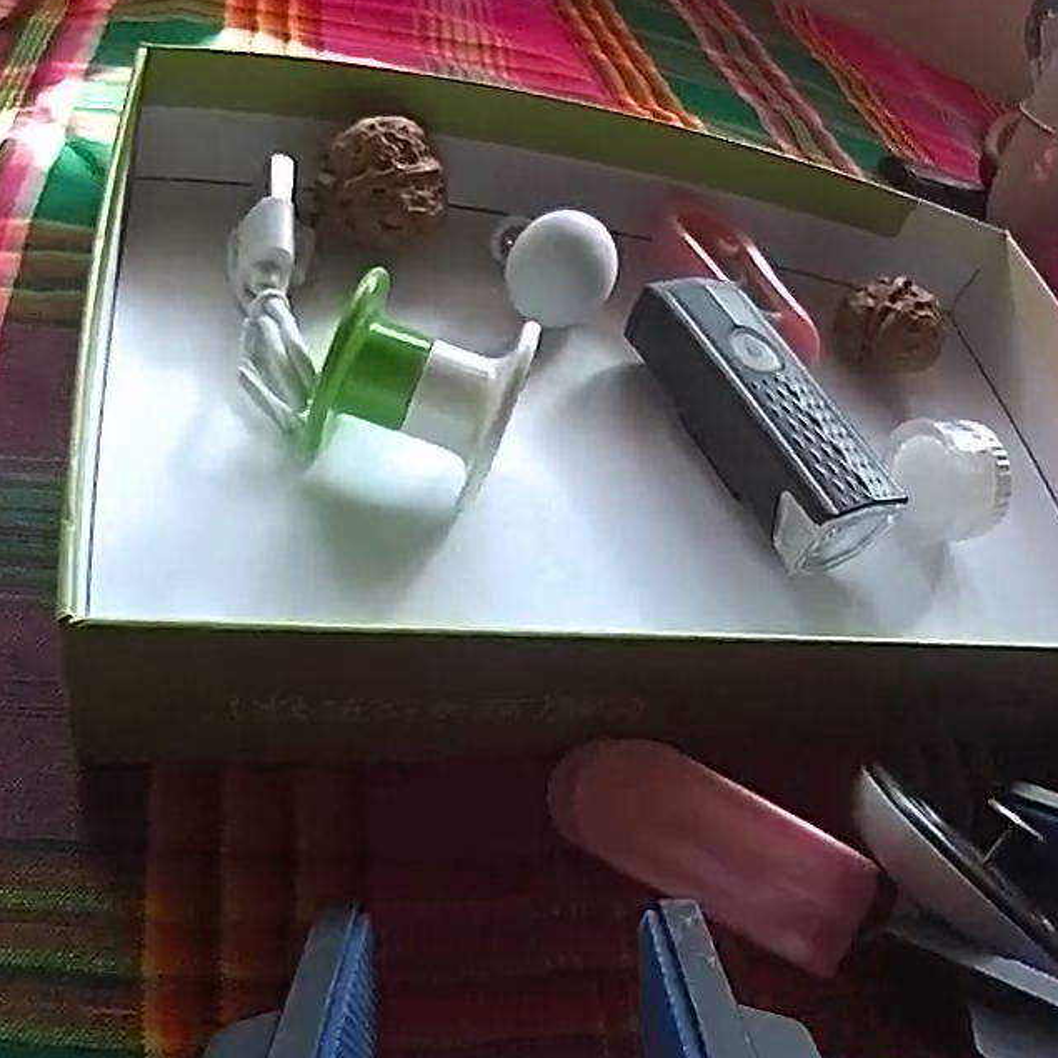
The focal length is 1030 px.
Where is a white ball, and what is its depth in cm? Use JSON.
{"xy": [563, 264], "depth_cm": 19.9}
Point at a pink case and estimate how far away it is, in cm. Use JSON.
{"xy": [665, 820], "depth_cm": 14.5}
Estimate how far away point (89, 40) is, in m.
0.24
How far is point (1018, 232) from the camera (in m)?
0.32
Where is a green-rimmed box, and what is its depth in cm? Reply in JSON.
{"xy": [239, 625], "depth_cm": 11.3}
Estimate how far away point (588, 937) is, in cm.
14.7
